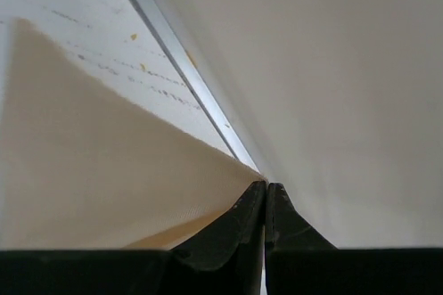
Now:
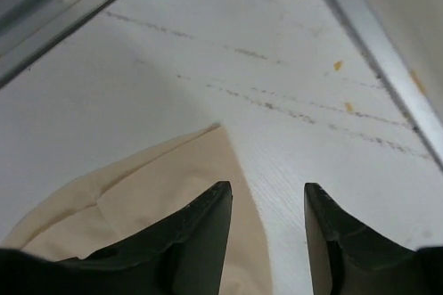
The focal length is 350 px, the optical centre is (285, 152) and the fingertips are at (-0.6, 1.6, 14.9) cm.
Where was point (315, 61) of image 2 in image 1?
[117, 30]
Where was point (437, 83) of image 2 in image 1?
[203, 59]
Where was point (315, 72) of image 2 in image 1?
[117, 39]
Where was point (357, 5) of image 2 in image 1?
out of view
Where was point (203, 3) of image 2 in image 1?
out of view
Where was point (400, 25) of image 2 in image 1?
[177, 17]
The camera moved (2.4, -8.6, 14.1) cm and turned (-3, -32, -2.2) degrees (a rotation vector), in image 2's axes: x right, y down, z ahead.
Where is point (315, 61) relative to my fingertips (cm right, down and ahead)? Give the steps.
Match in image 1: (117, 30)
Lens distortion: small
Corrected for the turn = (117, 30) rotated by (3, 32, 2.2) degrees = (328, 19)
Parallax in y = 19 − 61 = -42 px
Pixels from centre = 19 − 152 = -133 px
Depth = (focal length × move down − pixels from centre × move ahead) ÷ parallax = (350 × (-8.6) − (-133) × 14.1) ÷ (-42) = (-3010 − (-1875.3)) ÷ (-42) = -1134.7 ÷ (-42) = 27.0 cm
Right of the camera = (x − centre x) × depth ÷ focal length = (315 − 285) × 27.0 ÷ 350 = 2.3 cm
Down from the camera = (y − centre y) × depth ÷ focal length = (61 − 152) × 27.0 ÷ 350 = -7.0 cm
From the fingertips = (right, down, depth) − fingertips = (2.3, -7.0, 27.0) − (-0.6, 1.6, 14.9) = (2.9, -8.6, 12.1) cm
Between the fingers? no
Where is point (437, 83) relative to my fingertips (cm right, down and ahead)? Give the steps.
Match in image 1: (203, 59)
Lens distortion: small
Corrected for the turn = (203, 59) rotated by (3, 32, 2.2) degrees = (409, 36)
Parallax in y = 36 − 83 = -47 px
Pixels from centre = 36 − 152 = -116 px
Depth = (focal length × move down − pixels from centre × move ahead) ÷ parallax = (350 × (-8.6) − (-116) × 14.1) ÷ (-47) = (-3010 − (-1635.6)) ÷ (-47) = -1374.4 ÷ (-47) = 29.2 cm
Right of the camera = (x − centre x) × depth ÷ focal length = (437 − 285) × 29.2 ÷ 350 = 12.7 cm
Down from the camera = (y − centre y) × depth ÷ focal length = (83 − 152) × 29.2 ÷ 350 = -5.8 cm
From the fingertips = (right, down, depth) − fingertips = (12.7, -5.8, 29.2) − (-0.6, 1.6, 14.9) = (13.3, -7.4, 14.3) cm
Between the fingers? no
